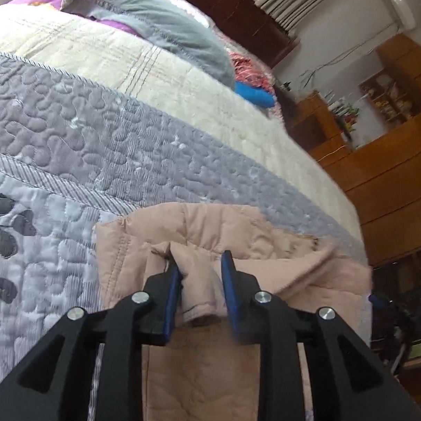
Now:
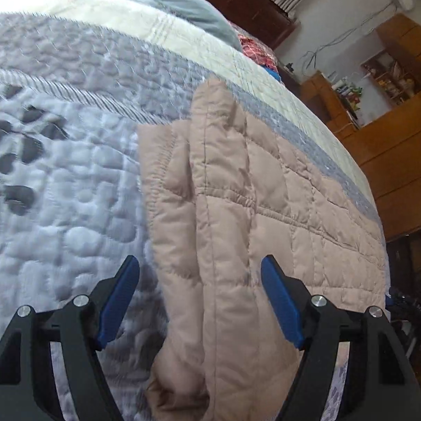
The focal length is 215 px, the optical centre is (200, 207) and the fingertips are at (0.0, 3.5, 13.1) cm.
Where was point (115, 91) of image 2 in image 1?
[79, 173]
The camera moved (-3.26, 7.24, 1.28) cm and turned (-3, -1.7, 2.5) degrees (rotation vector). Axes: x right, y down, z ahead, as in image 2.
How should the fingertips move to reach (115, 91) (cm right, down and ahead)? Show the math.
In image 1: (79, 173)
Lens distortion: too large to triangulate
Estimated depth ~ 17.3 cm
Right of the camera ~ -8.1 cm
Down from the camera ~ -11.1 cm
From the fingertips = (right, down, depth) - fingertips = (-8.1, -11.1, 17.3) - (0.0, 3.5, 13.1) = (-8.1, -14.6, 4.2) cm
Between the fingers? no
